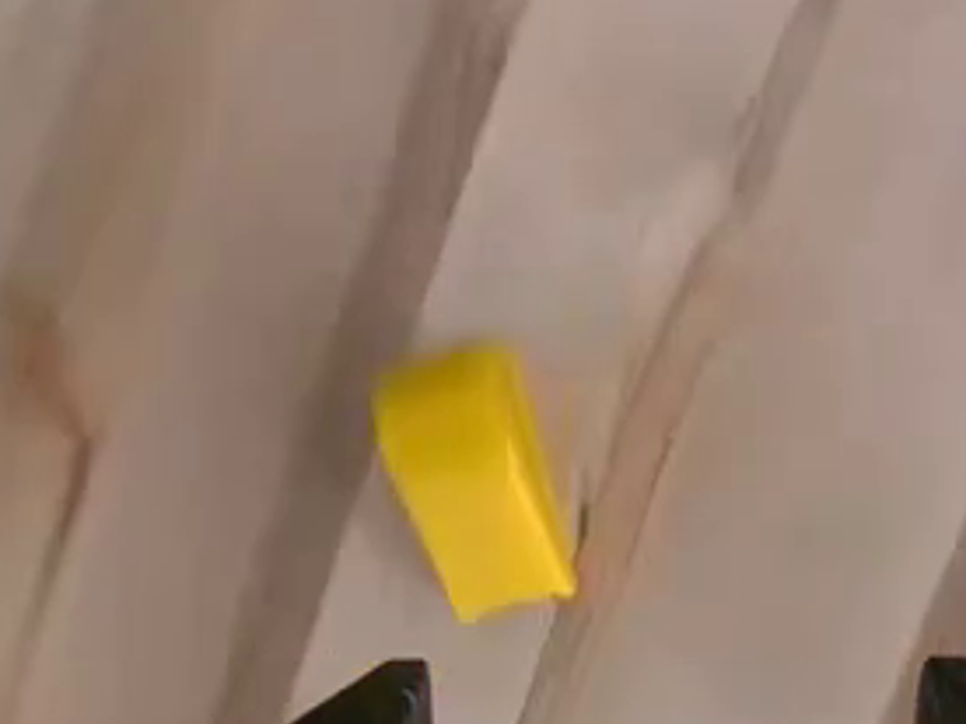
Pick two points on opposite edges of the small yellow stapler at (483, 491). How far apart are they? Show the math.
Real size: about 4.0 cm
Edge pixels: (428, 354), (529, 603)
Apparent size = sqrt((529 - 428)^2 + (603 - 354)^2) = 269 px
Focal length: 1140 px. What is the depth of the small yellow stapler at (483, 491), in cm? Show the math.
Depth = focal length * real size / apparent size = 1140 * 4.0 / 269 = 17.0 cm
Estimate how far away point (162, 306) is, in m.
0.184
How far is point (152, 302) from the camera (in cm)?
18.4
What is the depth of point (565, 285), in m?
0.173
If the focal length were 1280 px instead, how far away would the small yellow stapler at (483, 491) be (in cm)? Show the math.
Depth = focal length * real size / apparent size = 1280 * 4.0 / 269 = 19.0 cm
